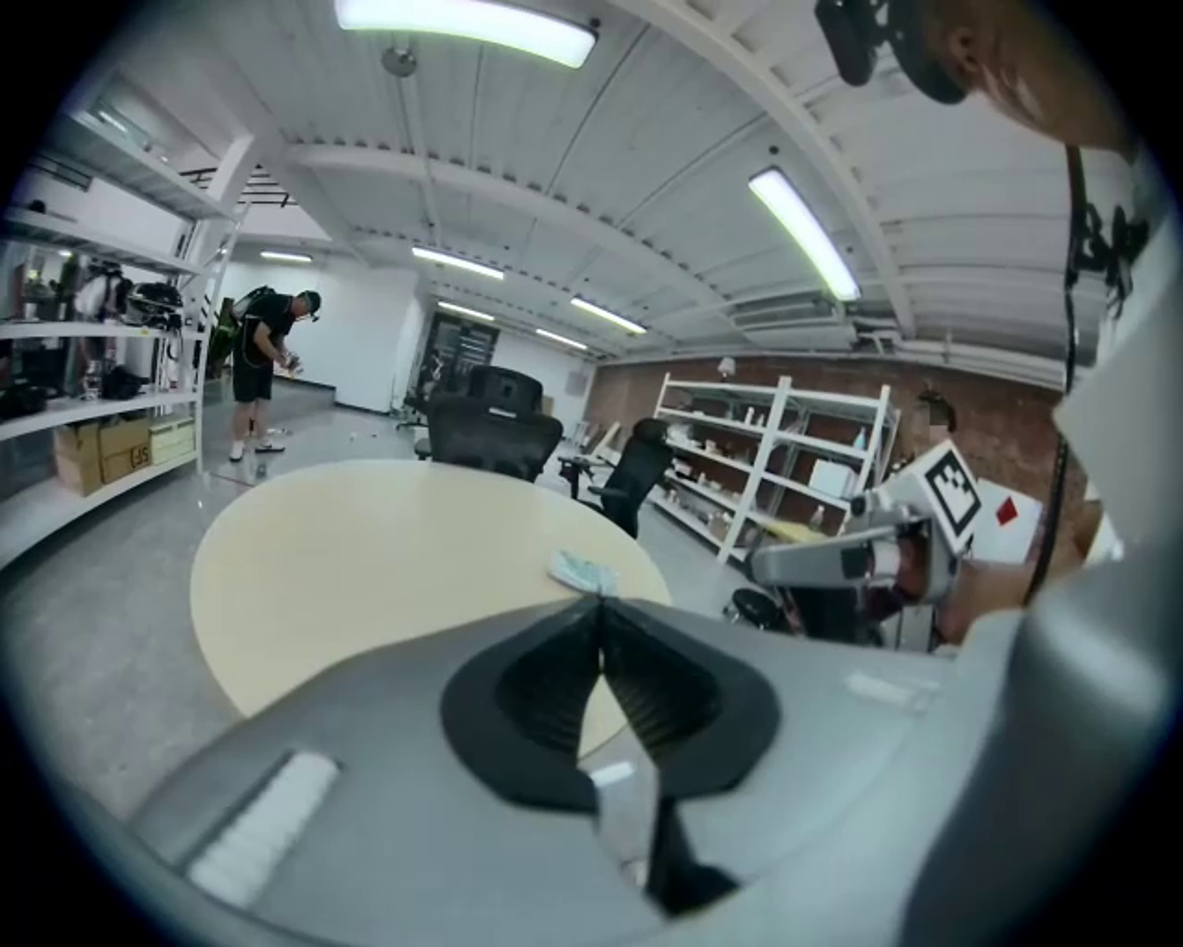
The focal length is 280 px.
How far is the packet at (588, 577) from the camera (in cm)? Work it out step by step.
True size ≈ 12.9 cm
Edge pixels: (551, 562), (616, 589)
Apparent size = √((616 - 551)² + (589 - 562)²) = 70 px
Distance = focal length · true size / apparent size = 280 · 12.9 / 70 = 51.6 cm
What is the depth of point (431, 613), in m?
0.330
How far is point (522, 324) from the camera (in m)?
4.876
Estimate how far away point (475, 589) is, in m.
0.413
